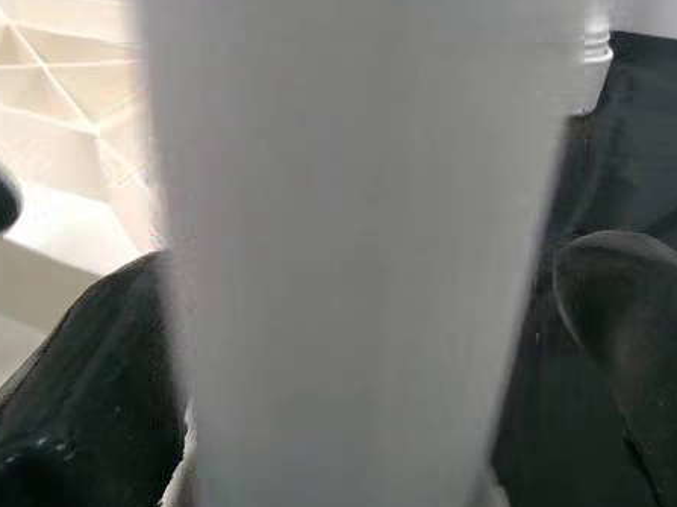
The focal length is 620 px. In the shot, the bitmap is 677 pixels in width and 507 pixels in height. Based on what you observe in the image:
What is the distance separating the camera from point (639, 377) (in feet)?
0.258

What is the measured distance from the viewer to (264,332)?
0.066 metres

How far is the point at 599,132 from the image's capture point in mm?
350

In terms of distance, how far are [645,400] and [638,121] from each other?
0.336 meters

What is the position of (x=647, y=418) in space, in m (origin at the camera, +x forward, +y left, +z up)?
(0.078, -0.039, -0.020)

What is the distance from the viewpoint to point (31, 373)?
6.8 centimetres

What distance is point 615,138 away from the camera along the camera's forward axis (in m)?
0.345

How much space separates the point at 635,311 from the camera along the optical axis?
80 mm

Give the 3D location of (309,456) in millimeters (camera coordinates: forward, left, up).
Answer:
(69, 3, -22)

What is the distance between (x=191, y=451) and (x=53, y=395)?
0.069 feet

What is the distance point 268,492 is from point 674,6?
19.22 inches

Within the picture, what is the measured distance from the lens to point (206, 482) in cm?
7.7

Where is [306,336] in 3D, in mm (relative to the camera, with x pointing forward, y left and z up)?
(64, 3, -9)

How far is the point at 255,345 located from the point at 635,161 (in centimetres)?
31.3

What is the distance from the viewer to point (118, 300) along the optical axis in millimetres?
71

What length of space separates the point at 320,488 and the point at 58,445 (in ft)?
0.091

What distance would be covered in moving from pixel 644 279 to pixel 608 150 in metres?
0.282

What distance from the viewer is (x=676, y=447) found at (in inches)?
2.83
